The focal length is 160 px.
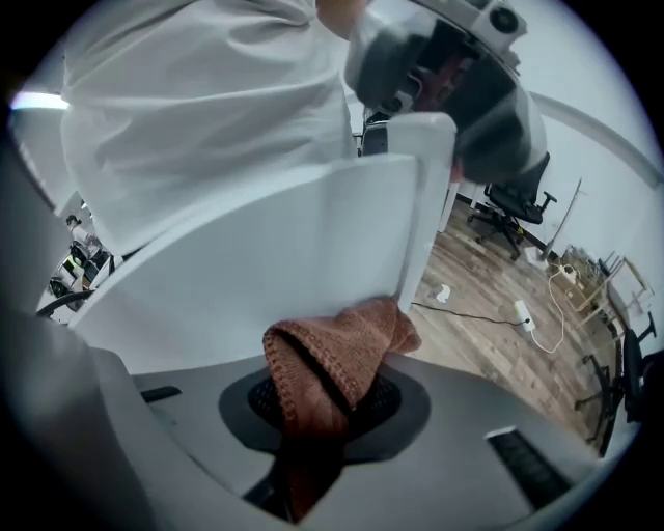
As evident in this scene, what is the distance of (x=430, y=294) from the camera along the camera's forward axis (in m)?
0.910

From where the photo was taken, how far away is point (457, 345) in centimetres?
67.8

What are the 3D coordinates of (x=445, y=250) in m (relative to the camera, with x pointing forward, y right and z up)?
(1.088, 0.910, 0.103)

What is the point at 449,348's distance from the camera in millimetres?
681

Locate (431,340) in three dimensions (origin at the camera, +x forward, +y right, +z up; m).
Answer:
(0.737, 0.556, -0.433)

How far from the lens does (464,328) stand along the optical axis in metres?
0.720

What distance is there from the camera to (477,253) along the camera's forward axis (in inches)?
38.98

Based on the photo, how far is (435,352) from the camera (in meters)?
0.694

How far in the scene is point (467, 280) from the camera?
0.889m

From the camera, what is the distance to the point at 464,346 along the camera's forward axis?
660mm

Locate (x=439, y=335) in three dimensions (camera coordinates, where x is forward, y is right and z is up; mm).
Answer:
(741, 613, -412)

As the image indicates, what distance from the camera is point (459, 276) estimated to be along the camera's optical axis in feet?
3.035
